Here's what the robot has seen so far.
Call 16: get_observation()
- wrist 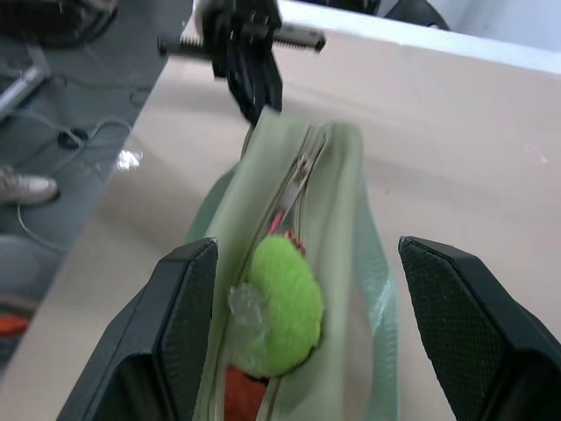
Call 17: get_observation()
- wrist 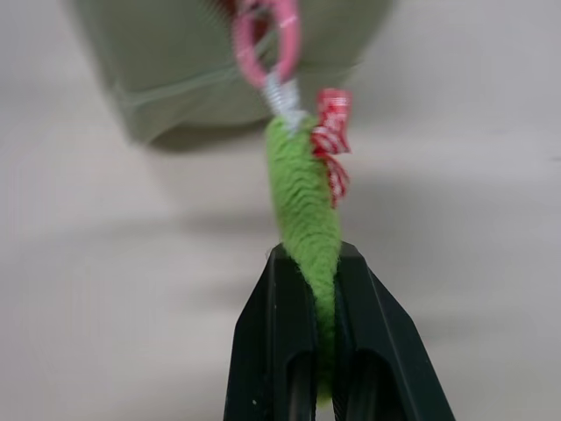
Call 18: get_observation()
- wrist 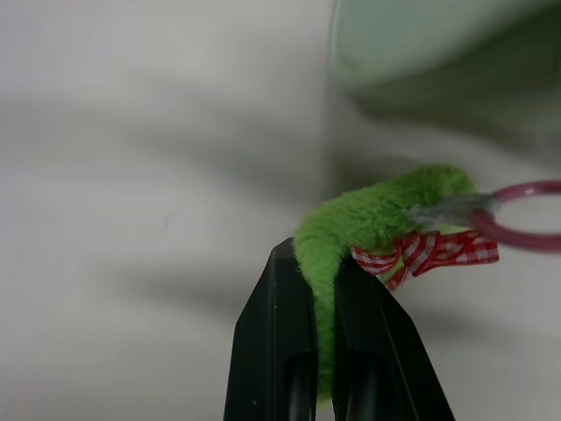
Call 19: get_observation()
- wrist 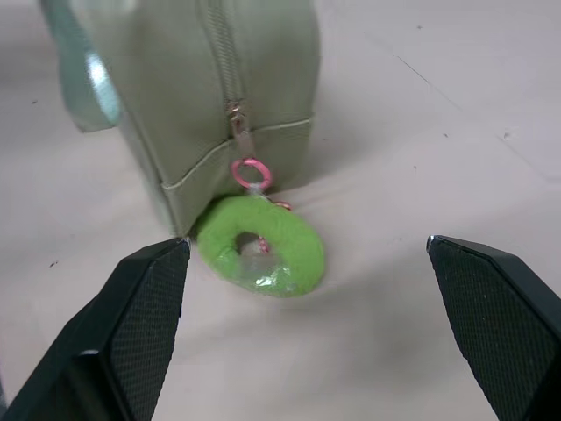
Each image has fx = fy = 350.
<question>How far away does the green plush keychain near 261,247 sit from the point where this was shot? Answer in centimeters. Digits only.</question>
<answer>20.8</answer>
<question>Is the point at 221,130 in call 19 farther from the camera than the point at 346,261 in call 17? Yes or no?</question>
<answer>Yes</answer>
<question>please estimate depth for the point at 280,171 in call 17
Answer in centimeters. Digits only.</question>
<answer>7.8</answer>
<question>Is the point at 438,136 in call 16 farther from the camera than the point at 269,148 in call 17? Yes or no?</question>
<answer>Yes</answer>
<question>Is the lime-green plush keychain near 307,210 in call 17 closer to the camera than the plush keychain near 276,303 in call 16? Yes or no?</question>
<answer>Yes</answer>
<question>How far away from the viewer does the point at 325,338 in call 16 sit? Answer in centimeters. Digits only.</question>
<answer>12.6</answer>
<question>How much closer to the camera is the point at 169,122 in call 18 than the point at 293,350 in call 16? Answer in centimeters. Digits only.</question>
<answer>2.5</answer>
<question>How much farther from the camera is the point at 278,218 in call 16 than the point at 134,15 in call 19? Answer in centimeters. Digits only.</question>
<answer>5.1</answer>
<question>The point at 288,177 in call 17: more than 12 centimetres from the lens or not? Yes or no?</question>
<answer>No</answer>
